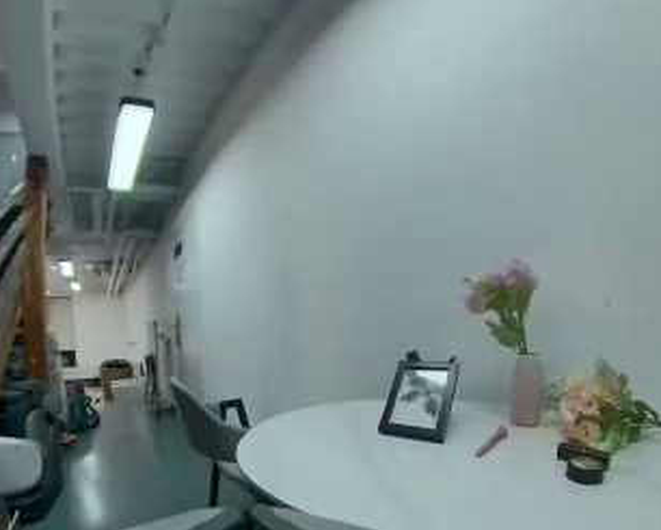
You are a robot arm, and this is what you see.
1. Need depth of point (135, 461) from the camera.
185.4 cm
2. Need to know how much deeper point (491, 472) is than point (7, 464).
31.3 cm
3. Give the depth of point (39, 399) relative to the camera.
125.0 cm
